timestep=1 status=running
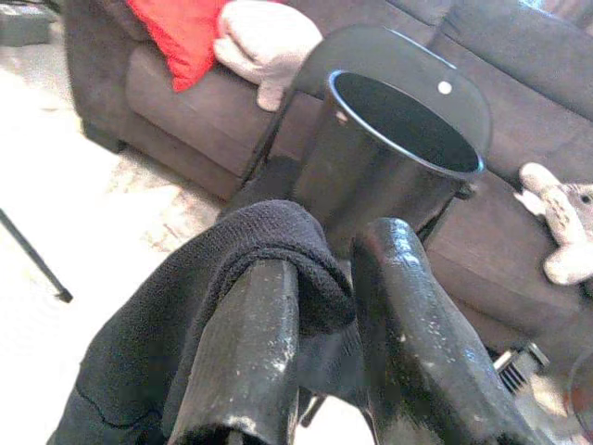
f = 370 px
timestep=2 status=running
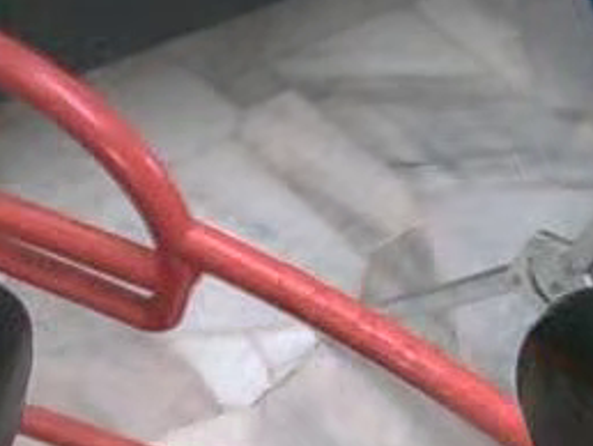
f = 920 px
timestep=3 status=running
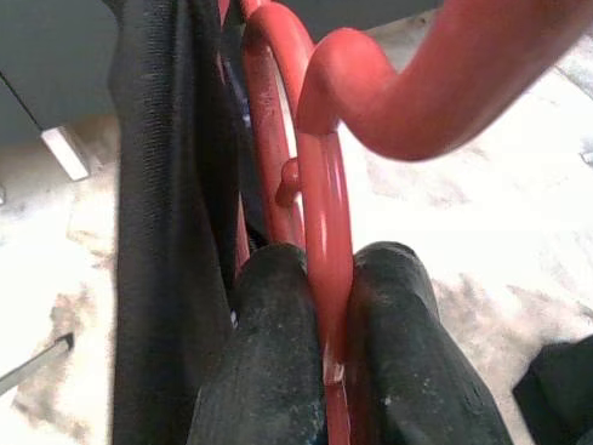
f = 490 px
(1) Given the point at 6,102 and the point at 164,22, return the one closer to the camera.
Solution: the point at 164,22
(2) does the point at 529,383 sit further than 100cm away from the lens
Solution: no
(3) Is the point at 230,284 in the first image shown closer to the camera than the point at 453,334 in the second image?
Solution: yes
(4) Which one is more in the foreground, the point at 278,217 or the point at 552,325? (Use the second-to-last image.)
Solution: the point at 552,325
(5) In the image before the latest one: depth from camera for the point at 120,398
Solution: 94.5cm
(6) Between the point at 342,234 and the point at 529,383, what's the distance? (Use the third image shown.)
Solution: 76.2cm
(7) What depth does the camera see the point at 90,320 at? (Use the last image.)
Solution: 85.3cm
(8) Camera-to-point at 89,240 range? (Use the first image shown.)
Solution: 93.8cm
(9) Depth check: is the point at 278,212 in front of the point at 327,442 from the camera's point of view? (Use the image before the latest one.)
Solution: no
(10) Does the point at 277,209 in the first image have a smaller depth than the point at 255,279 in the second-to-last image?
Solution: yes
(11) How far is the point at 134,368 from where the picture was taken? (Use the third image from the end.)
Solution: 13.1cm
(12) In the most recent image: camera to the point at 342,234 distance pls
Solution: 8.2cm
